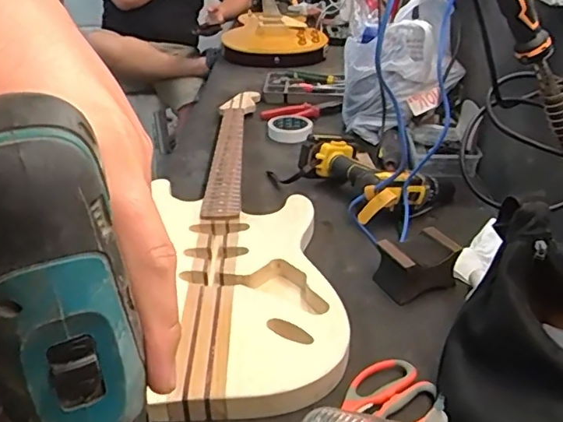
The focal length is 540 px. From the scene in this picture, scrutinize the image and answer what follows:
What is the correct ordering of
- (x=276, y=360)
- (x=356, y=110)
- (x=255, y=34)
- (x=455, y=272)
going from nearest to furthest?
(x=276, y=360), (x=455, y=272), (x=356, y=110), (x=255, y=34)

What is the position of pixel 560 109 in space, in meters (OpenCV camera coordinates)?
(0.263, -0.096, 0.502)

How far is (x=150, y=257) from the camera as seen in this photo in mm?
198

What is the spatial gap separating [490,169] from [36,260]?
889 mm

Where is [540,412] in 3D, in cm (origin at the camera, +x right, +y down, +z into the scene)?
(21.5, 16.7, 44.1)

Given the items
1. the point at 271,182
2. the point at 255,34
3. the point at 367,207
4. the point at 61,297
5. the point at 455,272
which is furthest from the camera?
the point at 255,34

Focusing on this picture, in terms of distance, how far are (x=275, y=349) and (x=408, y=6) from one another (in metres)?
0.723

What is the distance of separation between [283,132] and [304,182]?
0.223 m

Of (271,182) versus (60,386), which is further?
(271,182)

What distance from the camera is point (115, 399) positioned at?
0.608 ft

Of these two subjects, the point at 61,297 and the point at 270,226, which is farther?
the point at 270,226

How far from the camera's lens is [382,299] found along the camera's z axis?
0.688m

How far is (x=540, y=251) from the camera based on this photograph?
0.463m

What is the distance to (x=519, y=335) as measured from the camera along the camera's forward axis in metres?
0.460

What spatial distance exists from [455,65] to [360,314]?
63.6cm

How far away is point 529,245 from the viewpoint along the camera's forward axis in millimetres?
468

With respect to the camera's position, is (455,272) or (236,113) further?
(236,113)

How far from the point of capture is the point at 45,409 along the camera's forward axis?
0.174 meters

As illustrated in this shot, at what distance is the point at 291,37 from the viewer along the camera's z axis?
5.629 feet

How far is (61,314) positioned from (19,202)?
0.035 metres

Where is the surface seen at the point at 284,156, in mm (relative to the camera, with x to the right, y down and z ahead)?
(6, -107, 1056)

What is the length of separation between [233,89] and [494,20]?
1.010 meters

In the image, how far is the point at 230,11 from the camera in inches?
83.95
